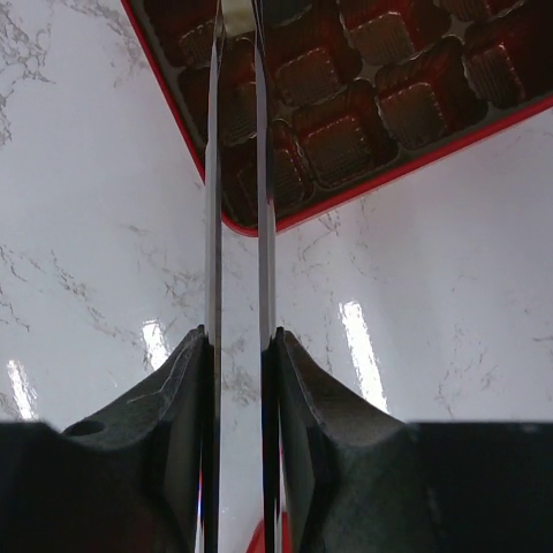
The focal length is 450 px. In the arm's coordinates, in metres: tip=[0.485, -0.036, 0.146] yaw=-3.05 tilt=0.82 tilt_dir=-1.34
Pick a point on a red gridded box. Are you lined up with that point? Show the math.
Red gridded box: at (399, 161)
Where the gripper would land if lowered straight down: (273, 299)
Gap right in the picture ≈ 0.064 m
Gap up in the picture ≈ 0.070 m
Picture right, in the arm's axes = (cos(yaw), sin(yaw)) = (cos(-3.05), sin(-3.05)) = (-0.996, -0.091)
Picture up, in the arm's axes = (-sin(yaw), cos(yaw)) = (0.091, -0.996)
Move = gap right × picture right + gap up × picture up = 0.064 × (-0.996, -0.091) + 0.070 × (0.091, -0.996) = (-0.057, -0.076) m
New position = tip + move = (0.485, -0.036) + (-0.057, -0.076) = (0.428, -0.112) m
Length of the move = √((-0.057)² + (-0.076)²) = 0.095 m
Lined up (within 0.02 m)? 0.095 ≥ 0.02, so no
